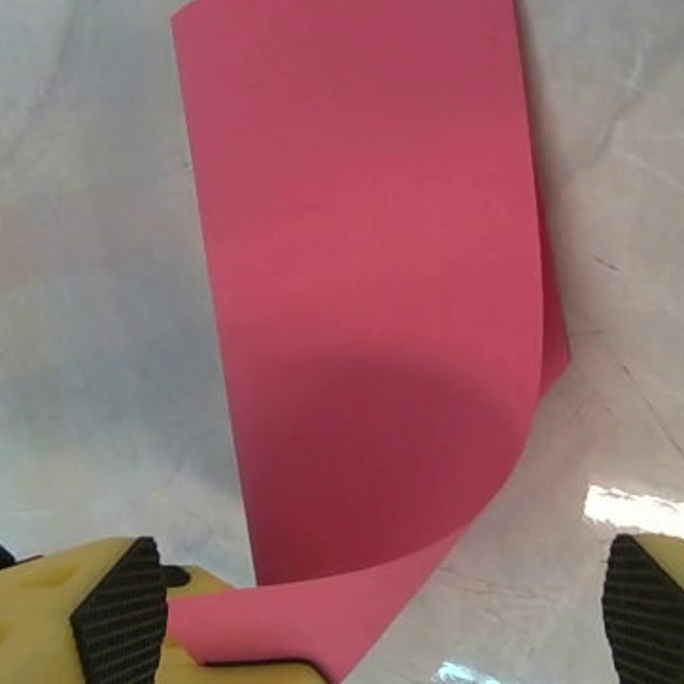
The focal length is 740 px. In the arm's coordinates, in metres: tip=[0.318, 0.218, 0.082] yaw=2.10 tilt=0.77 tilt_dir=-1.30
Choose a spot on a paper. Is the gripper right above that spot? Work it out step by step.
Paper: at (390, 320)
Spot straight below the gripper: (634, 396)
Offset right in the image ≈ -0.056 m
Offset up in the image ≈ 0.005 m
Image right, in the arm's axes = (cos(yaw), sin(yaw)) = (cos(2.10), sin(2.10)) = (-0.505, 0.863)
Image up, in the arm's axes = (-sin(yaw), cos(yaw)) = (-0.863, -0.505)
Move = offset right × image right + offset up × image up = -0.056 × (-0.505, 0.863) + 0.005 × (-0.863, -0.505) = (0.024, -0.051) m
Goal = tip + move = (0.318, 0.218) + (0.024, -0.051) = (0.342, 0.167) m
Distance to move = √(0.024² + (-0.051)²) = 0.056 m
Lined up (within 0.02 m)? 0.056 ≥ 0.02, so no
